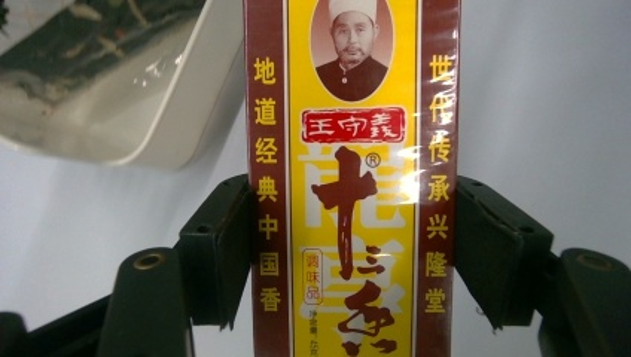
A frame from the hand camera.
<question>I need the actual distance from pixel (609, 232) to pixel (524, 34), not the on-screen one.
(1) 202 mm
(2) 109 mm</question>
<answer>(2)</answer>
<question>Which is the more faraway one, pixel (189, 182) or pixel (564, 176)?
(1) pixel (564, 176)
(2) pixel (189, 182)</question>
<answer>(2)</answer>
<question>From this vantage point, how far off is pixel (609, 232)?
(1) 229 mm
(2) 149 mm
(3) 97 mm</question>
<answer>(2)</answer>
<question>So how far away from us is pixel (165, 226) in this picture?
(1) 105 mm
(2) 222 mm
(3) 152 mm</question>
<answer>(2)</answer>
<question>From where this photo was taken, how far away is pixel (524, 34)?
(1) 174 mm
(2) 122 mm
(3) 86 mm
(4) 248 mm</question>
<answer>(1)</answer>
